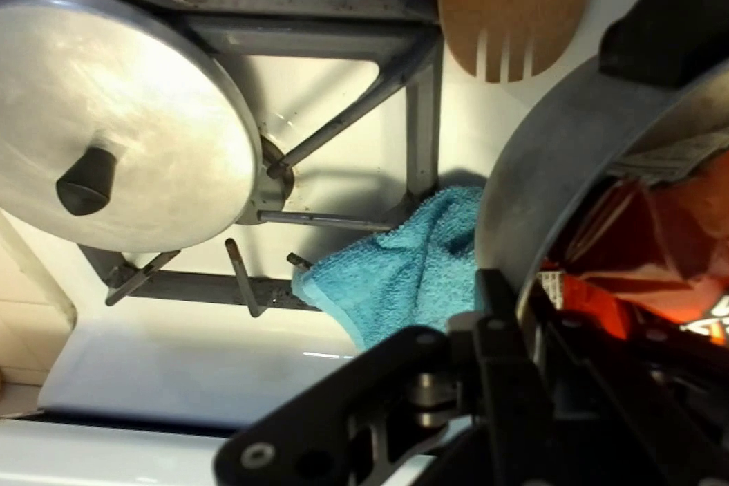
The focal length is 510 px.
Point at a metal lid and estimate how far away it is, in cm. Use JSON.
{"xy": [171, 119], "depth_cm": 23.9}
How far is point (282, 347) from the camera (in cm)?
43.5
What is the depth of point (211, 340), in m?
0.436
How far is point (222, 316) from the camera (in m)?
0.421
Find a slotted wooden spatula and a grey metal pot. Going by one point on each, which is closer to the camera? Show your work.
Slotted wooden spatula: pixel (510, 30), depth ≈ 23.3 cm
Grey metal pot: pixel (558, 147), depth ≈ 14.1 cm
Comparison: 14.1 < 23.3
Answer: grey metal pot
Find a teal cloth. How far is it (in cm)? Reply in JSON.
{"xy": [406, 272], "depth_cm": 31.3}
